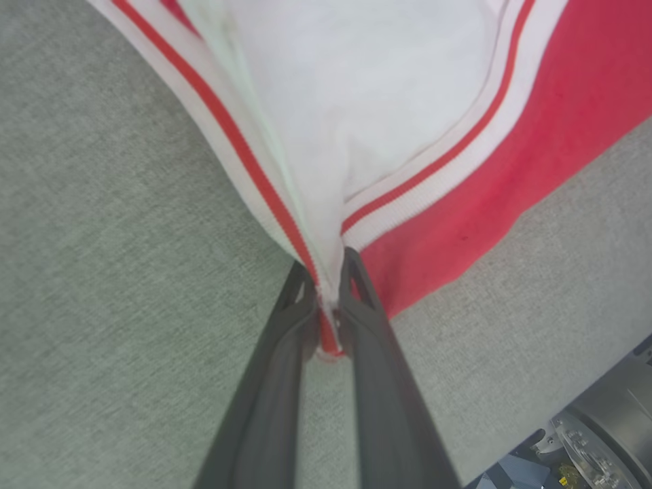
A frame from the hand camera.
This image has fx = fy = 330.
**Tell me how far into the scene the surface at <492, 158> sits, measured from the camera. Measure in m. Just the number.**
0.117

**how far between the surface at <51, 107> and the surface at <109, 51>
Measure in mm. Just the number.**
24

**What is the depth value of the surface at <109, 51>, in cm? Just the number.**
9.8

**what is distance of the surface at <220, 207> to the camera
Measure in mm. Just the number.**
112

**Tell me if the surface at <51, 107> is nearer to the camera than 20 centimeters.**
yes

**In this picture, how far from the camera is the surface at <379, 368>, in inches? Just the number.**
2.6

